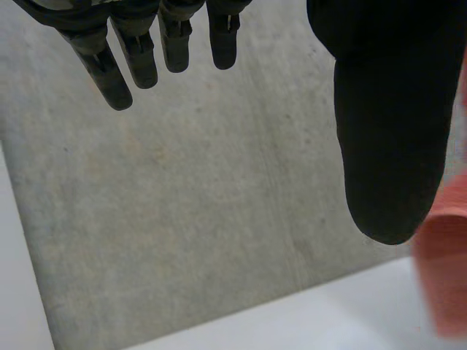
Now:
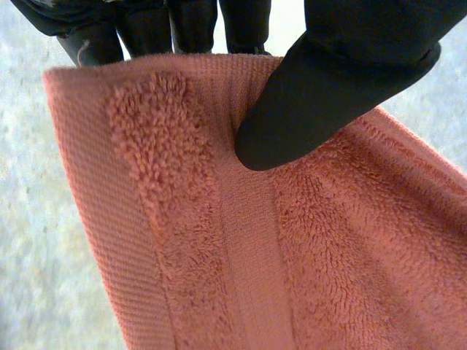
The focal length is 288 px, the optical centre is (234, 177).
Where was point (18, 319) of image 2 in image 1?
[43, 225]
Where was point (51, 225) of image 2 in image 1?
[72, 146]
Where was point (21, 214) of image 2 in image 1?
[44, 132]
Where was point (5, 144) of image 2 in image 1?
[28, 61]
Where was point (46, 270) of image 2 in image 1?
[66, 187]
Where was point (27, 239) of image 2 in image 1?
[50, 156]
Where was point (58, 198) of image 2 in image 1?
[78, 121]
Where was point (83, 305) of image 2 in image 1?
[98, 221]
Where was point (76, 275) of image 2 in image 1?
[94, 194]
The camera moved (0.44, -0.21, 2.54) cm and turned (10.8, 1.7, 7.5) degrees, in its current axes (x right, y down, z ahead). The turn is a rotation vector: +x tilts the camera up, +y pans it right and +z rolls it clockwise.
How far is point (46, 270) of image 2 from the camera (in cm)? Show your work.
Match in image 1: (66, 187)
Lens distortion: small
Without the rotation = (66, 187) rotated by (-10.8, -1.7, -7.5) degrees = (55, 267)
Disparity in x = 55 − 46 = 9 px, too small to triangulate
Depth by eye ≈ 57.6 cm
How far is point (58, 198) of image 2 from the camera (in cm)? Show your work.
Match in image 1: (78, 121)
Lens distortion: small
Without the rotation = (78, 121) rotated by (-10.8, -1.7, -7.5) degrees = (66, 197)
Disparity in x = 66 − 58 = 8 px, too small to triangulate
Depth by eye ≈ 61.1 cm
